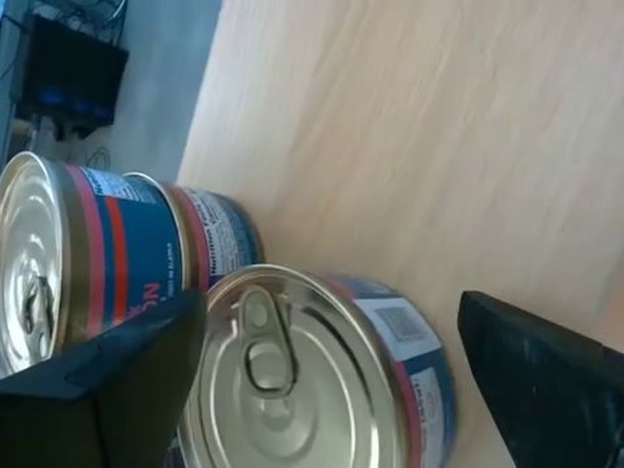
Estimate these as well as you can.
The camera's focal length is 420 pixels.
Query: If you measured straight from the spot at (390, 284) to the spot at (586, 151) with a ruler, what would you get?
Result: 6.7cm.
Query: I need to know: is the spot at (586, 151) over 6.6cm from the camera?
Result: Yep.
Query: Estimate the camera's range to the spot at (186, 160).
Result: 22.4cm.
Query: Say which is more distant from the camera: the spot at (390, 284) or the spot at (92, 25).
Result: The spot at (92, 25).
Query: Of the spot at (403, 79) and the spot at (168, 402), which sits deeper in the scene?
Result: The spot at (403, 79).
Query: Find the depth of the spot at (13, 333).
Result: 14.2cm.
